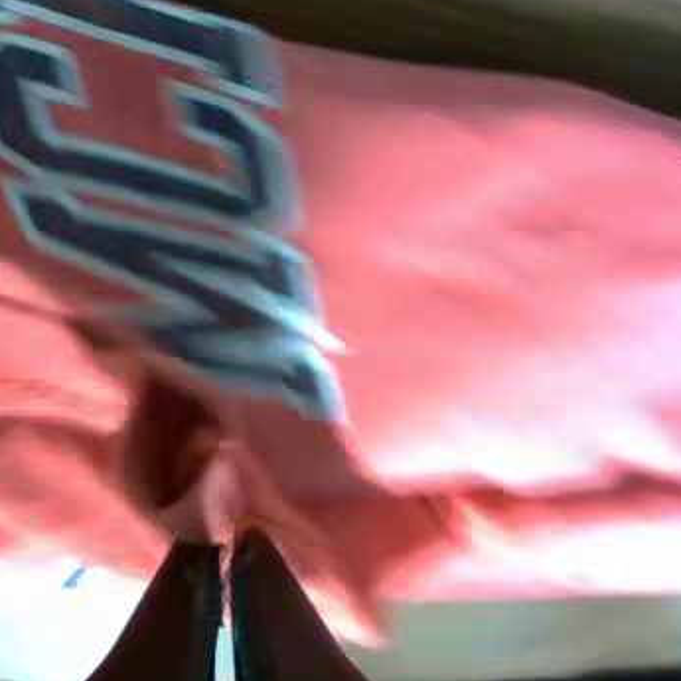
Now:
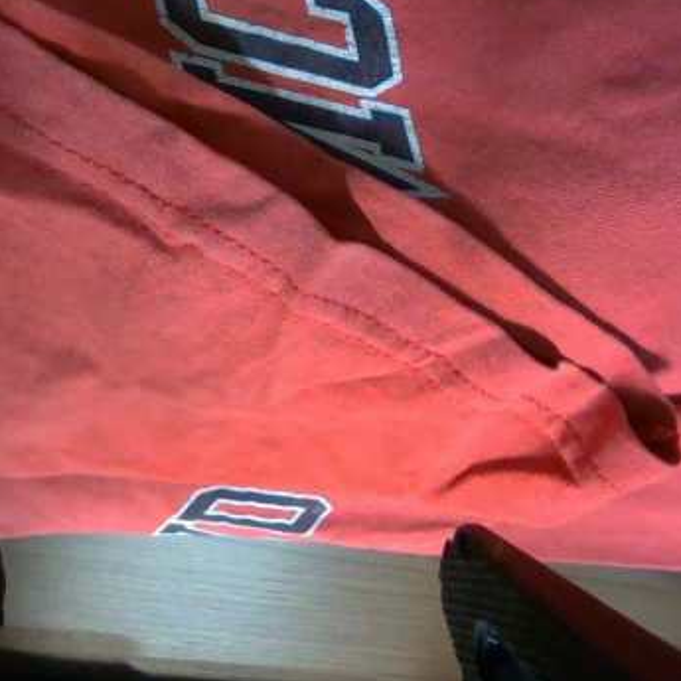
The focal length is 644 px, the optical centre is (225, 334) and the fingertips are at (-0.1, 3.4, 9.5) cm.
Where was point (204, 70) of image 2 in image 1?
[52, 203]
